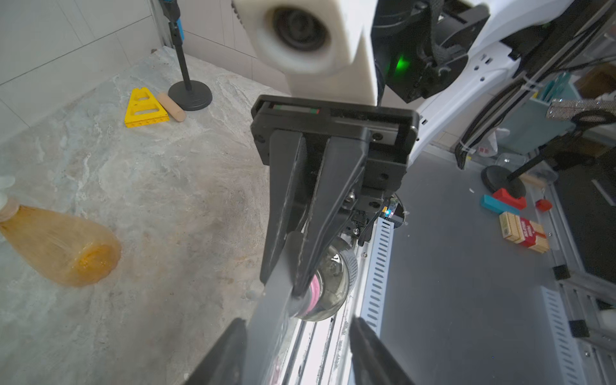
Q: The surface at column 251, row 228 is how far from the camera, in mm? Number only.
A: 438
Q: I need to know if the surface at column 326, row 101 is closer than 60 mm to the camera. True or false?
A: false
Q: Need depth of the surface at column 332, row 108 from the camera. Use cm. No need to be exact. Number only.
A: 12
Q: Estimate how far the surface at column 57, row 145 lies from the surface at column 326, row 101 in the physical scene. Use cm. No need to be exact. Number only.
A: 64
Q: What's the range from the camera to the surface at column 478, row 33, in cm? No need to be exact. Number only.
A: 19
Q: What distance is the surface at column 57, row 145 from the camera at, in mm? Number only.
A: 467
